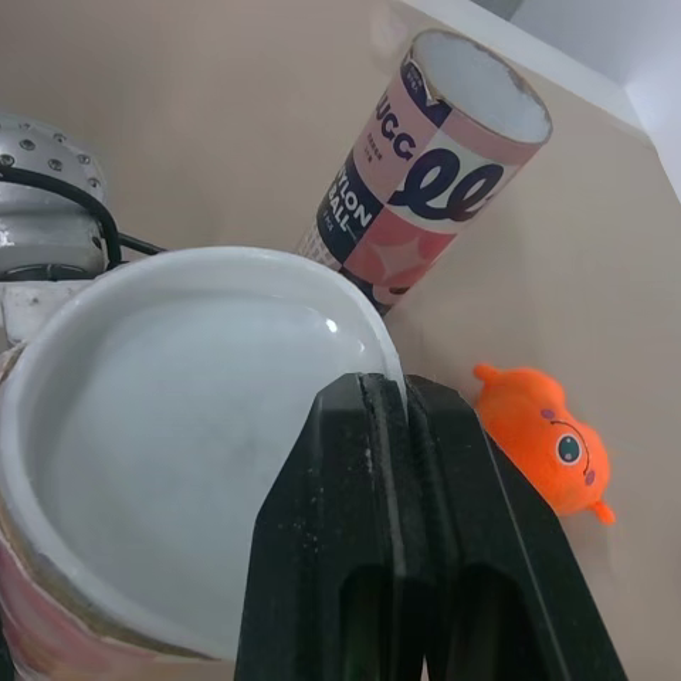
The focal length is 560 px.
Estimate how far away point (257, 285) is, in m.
0.11
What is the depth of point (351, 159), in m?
0.27
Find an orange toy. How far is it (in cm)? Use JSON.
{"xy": [556, 450], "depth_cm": 28.9}
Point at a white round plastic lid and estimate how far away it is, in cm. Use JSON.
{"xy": [153, 407], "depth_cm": 10.0}
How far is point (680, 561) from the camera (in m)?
0.34
